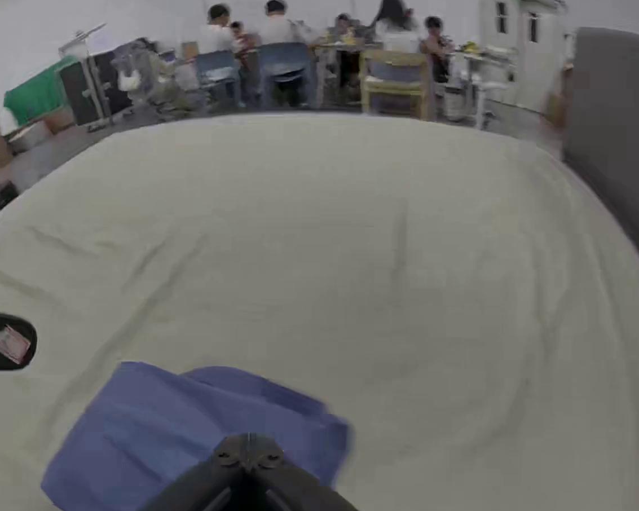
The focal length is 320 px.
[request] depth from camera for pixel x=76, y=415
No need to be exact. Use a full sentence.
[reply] The z-distance from the camera to pixel x=76, y=415 is 25 centimeters.
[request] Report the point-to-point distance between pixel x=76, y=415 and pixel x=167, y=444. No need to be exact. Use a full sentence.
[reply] Pixel x=76, y=415 and pixel x=167, y=444 sit about 19 centimeters from each other.
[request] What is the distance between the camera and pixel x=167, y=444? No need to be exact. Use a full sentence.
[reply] In camera coordinates, pixel x=167, y=444 has a depth of 17 centimeters.
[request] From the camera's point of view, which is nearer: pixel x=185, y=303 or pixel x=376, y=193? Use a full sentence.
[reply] Looking at pixel x=185, y=303 and pixel x=376, y=193, what sits nearer the lens is pixel x=185, y=303.
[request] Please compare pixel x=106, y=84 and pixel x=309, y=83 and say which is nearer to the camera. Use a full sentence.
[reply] Pixel x=106, y=84 and pixel x=309, y=83 differ in depth, and the closer of them is pixel x=309, y=83.
